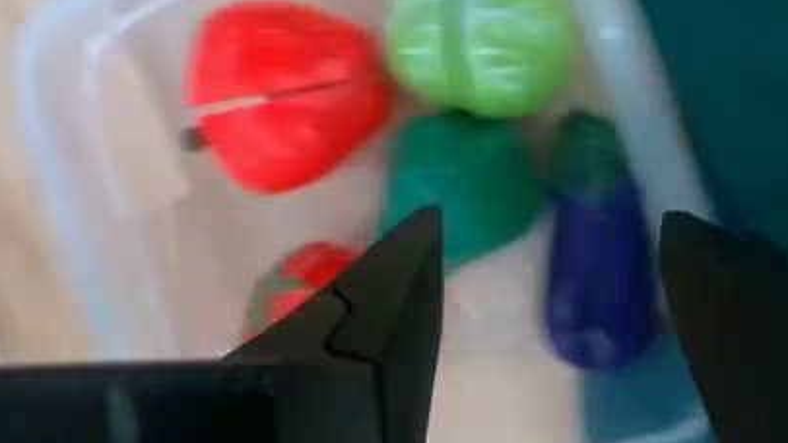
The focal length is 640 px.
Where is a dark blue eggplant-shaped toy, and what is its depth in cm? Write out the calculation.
Location: (598, 269)
Opposite edges: (600, 117), (600, 370)
Span in the image = 370 - 117 = 253 px
Physical span ≈ 7.2 cm
Depth = focal length · physical span / span in the image = 640 · 7.2 / 253 = 18.2 cm
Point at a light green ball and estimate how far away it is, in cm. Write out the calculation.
Location: (476, 32)
Opposite edges: (388, 18), (578, 46)
Span in the image = √((578 - 388)² + (46 - 18)²) = 192 px
Physical span ≈ 5.2 cm
Depth = focal length · physical span / span in the image = 640 · 5.2 / 192 = 17.3 cm
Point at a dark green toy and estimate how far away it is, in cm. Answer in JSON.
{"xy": [460, 171], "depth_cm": 17.3}
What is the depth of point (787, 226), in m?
0.183
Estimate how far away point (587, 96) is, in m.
0.203
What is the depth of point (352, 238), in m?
0.232
